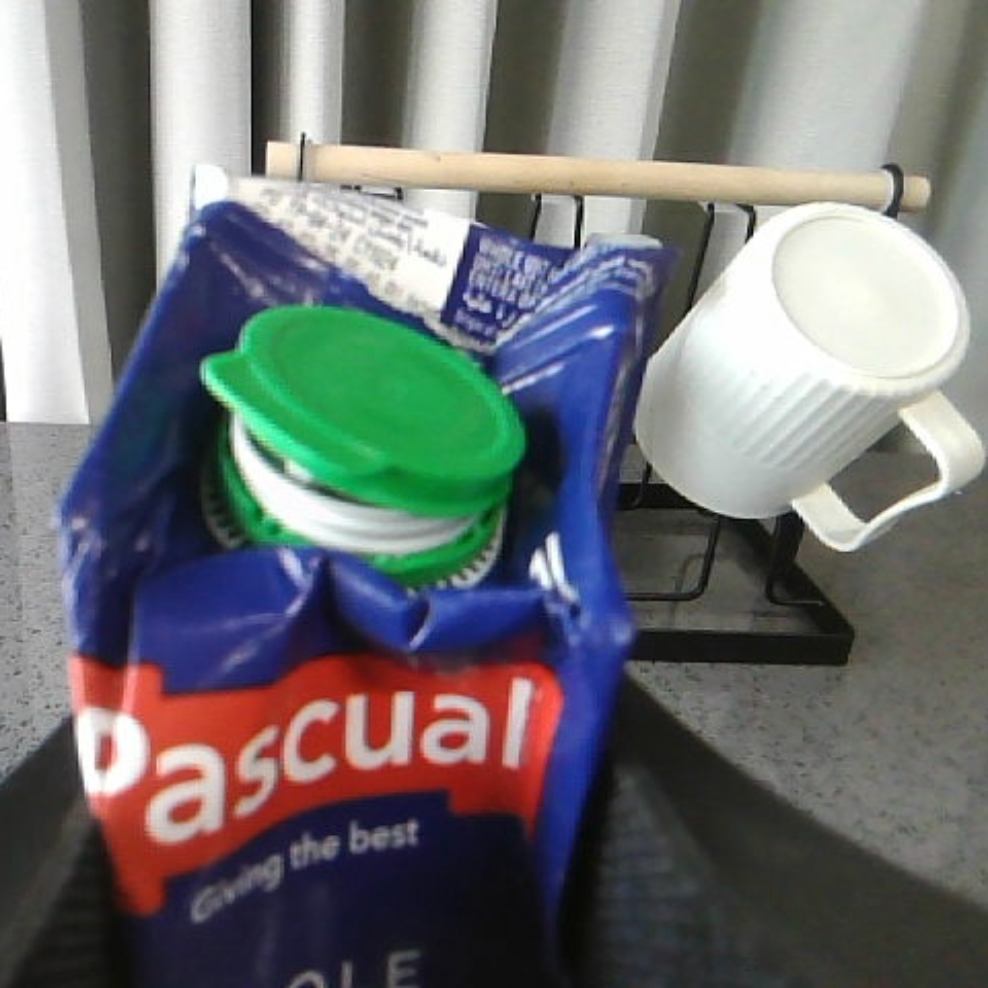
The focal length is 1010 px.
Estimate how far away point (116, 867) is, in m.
0.08
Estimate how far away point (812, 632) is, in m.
0.40
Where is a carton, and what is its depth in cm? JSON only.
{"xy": [353, 678], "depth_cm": 7.9}
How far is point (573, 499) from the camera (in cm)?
8.6
